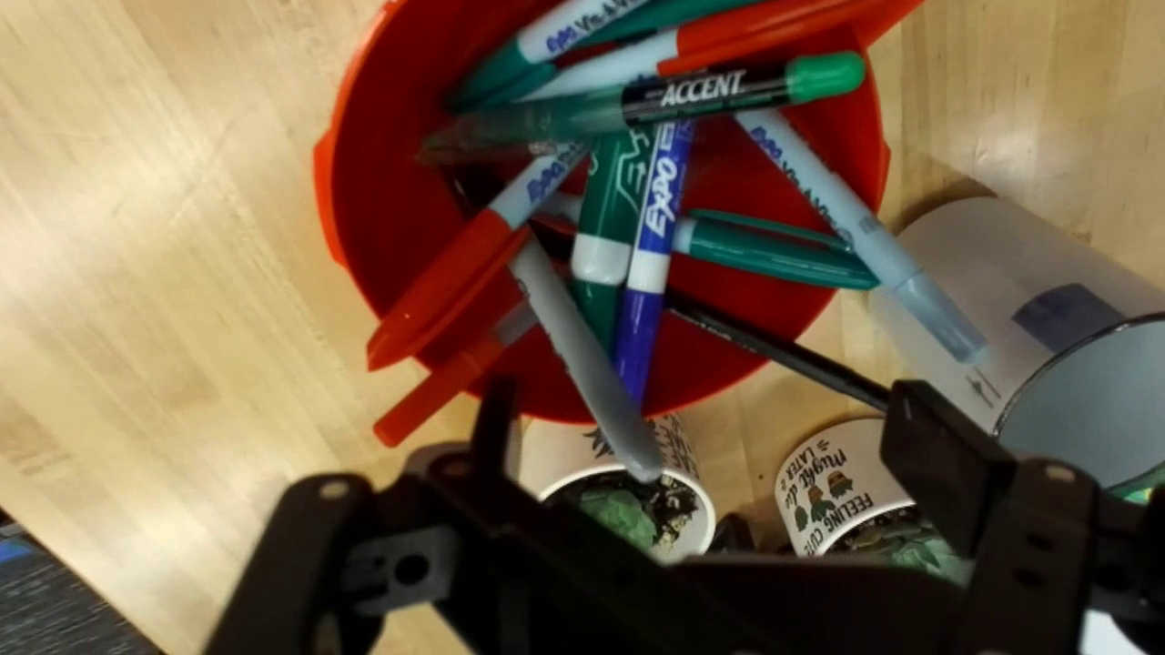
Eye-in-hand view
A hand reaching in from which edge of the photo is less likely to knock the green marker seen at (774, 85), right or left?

Left.

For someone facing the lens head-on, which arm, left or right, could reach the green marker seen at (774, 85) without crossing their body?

Left.

